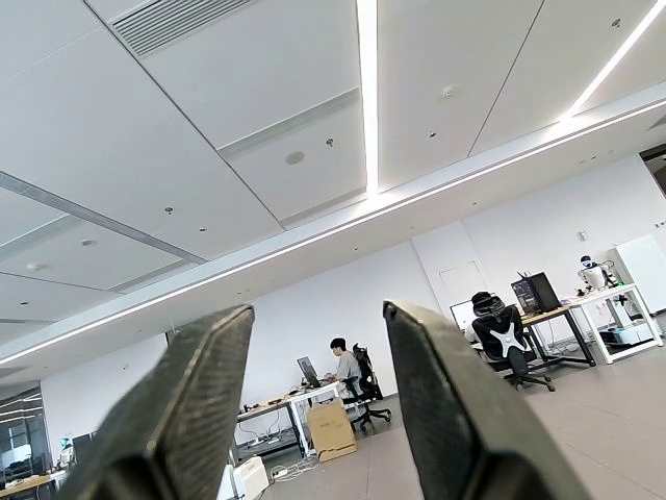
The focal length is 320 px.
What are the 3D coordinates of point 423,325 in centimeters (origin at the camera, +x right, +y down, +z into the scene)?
(2.3, 1.1, 7.4)

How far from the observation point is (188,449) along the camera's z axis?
62 millimetres

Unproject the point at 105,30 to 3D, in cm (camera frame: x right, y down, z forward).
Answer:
(-90.4, -101.4, 127.7)

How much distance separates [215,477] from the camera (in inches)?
2.82

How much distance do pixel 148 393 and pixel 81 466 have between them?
0.57 inches

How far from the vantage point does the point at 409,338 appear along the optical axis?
0.077 metres

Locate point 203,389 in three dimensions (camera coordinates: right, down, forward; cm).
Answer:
(-2.6, 2.3, 6.7)

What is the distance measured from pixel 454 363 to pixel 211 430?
55 millimetres

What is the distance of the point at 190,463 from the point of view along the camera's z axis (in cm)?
6.3

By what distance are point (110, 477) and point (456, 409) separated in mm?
59

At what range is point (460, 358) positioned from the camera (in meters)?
0.066

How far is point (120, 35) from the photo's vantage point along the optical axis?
1.311m

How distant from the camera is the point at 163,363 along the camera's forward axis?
0.219 ft

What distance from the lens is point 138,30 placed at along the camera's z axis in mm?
1316

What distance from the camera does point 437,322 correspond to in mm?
76
